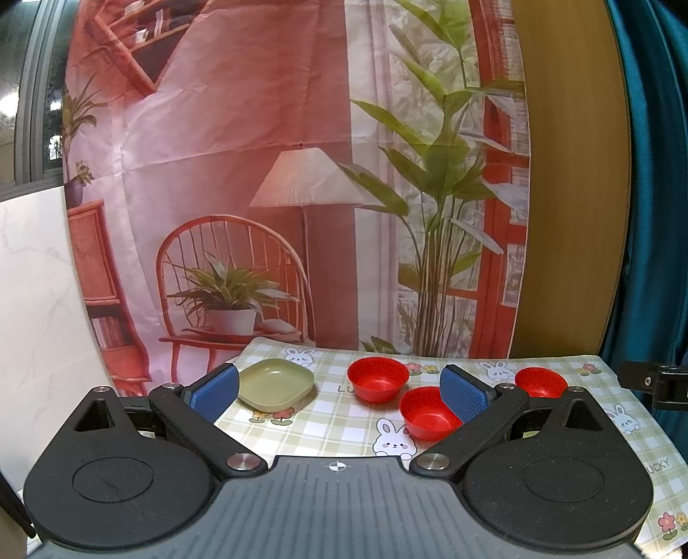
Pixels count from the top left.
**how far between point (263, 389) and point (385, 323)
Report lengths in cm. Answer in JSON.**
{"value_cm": 31.9}

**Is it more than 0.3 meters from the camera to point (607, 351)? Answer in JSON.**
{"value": true}

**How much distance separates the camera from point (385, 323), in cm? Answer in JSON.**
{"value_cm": 74.5}

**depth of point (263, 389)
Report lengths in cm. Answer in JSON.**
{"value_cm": 59.2}

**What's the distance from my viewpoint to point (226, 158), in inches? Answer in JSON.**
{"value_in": 23.3}

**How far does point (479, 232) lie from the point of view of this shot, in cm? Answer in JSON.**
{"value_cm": 61.8}

